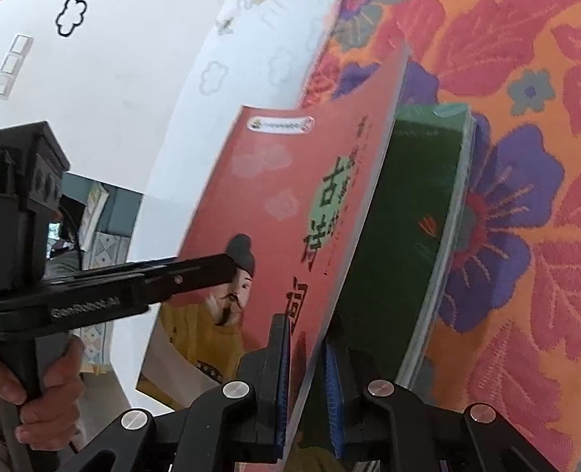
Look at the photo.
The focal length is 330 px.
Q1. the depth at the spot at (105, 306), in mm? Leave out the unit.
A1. 131

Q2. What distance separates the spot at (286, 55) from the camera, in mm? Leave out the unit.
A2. 308

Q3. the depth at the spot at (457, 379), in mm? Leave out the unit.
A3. 130

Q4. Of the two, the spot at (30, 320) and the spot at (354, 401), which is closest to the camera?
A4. spot at (354, 401)

